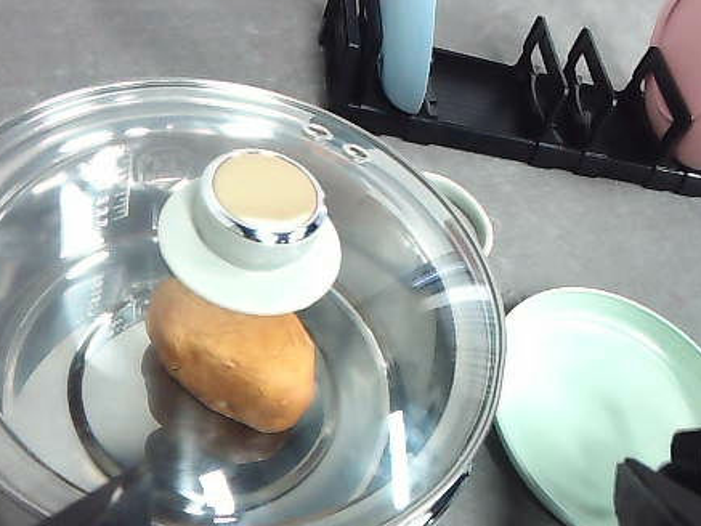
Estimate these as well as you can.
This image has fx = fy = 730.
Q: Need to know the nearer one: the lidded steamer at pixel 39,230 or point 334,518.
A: point 334,518
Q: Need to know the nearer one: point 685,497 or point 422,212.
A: point 685,497
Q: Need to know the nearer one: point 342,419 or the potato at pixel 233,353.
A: the potato at pixel 233,353
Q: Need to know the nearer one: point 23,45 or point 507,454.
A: point 507,454
